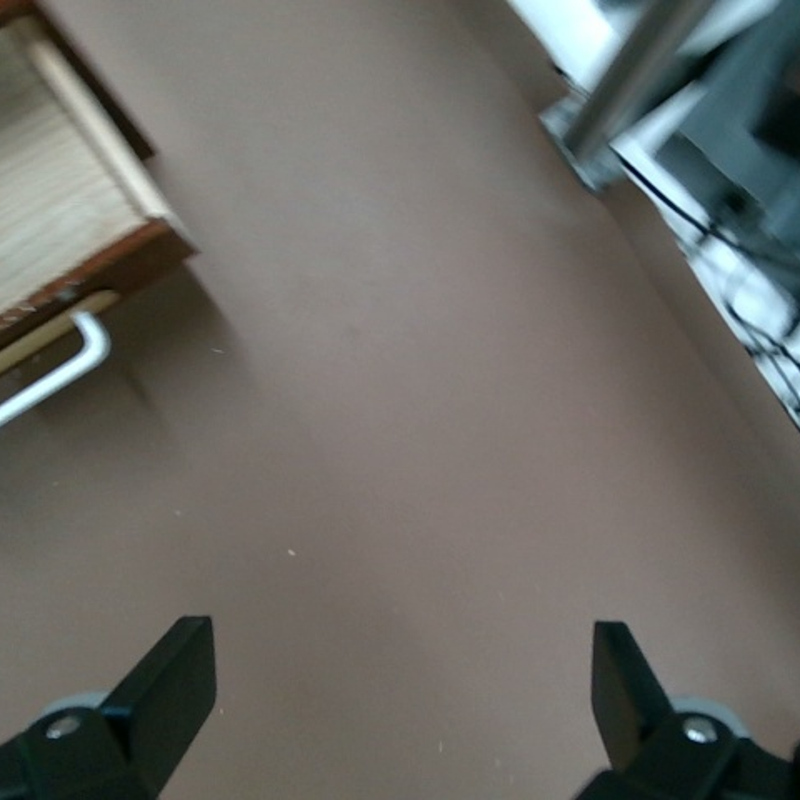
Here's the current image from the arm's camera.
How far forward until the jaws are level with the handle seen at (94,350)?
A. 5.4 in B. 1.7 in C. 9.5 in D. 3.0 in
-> C
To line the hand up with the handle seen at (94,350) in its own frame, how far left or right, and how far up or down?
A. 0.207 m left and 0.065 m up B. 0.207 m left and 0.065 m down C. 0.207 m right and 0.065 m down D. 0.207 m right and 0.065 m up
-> A
